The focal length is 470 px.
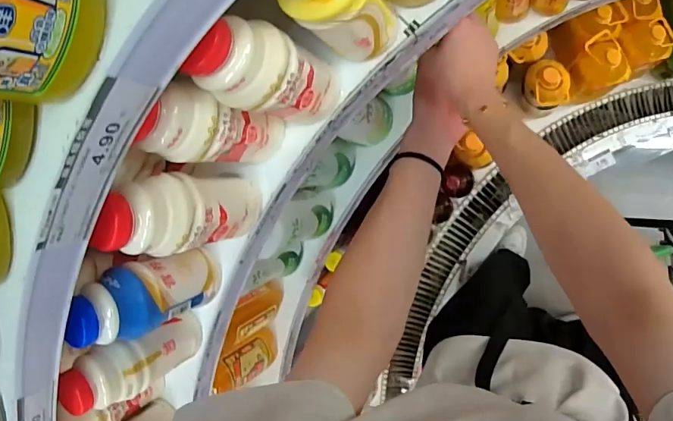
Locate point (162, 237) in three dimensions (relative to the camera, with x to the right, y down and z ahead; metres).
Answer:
(-0.134, 0.018, 0.340)

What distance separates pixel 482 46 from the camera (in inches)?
18.02

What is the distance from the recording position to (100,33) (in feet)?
0.61

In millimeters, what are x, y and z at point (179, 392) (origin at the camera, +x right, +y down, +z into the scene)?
(-206, 218, 532)

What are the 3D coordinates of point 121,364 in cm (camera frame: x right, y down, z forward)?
(-20.7, 13.4, 38.7)

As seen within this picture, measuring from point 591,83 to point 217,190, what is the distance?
0.73 metres

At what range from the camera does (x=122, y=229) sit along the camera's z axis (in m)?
0.30

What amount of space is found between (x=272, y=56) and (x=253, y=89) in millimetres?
27

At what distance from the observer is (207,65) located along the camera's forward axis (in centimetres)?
27.9

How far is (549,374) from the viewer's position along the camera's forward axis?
509mm

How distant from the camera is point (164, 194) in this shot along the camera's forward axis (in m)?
0.34

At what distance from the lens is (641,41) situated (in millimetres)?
716

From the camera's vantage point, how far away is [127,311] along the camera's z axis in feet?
1.18

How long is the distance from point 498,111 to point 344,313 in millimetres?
245

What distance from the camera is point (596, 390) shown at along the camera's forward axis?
46.7 cm
